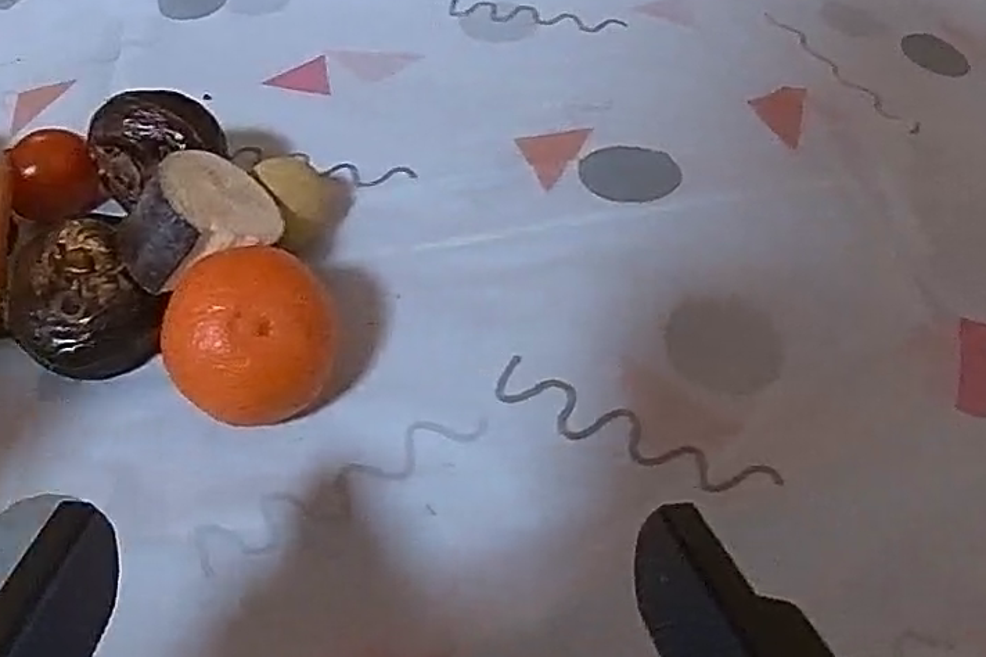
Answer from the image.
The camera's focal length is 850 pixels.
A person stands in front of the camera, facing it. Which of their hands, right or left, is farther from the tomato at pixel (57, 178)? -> left
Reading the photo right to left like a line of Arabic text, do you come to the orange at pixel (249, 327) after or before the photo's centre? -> after
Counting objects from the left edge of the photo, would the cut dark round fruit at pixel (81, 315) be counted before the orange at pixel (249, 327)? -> yes
